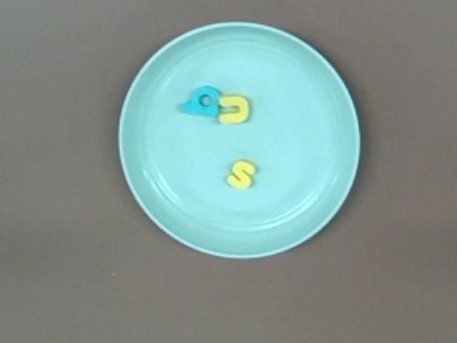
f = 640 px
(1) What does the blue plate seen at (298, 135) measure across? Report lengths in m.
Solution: 0.198 m.
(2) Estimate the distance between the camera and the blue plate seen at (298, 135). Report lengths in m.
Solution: 0.538 m.
